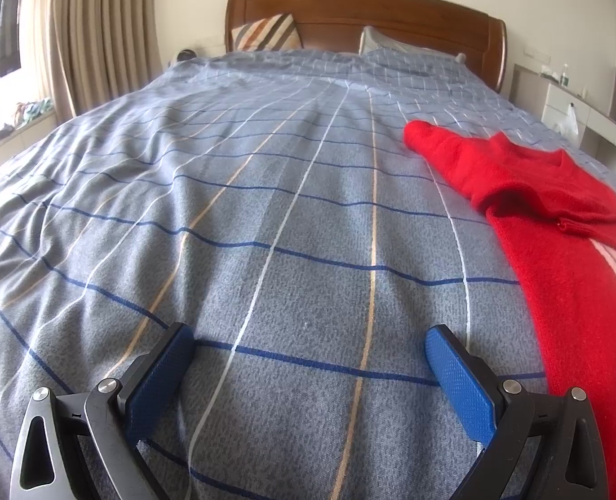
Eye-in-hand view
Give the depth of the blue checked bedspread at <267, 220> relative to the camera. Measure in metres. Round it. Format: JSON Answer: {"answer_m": 0.14}
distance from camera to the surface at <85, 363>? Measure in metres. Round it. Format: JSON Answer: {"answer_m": 0.08}
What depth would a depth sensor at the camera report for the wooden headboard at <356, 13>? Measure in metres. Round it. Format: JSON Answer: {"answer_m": 1.15}
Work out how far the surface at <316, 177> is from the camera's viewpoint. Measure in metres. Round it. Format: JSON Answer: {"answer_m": 0.18}
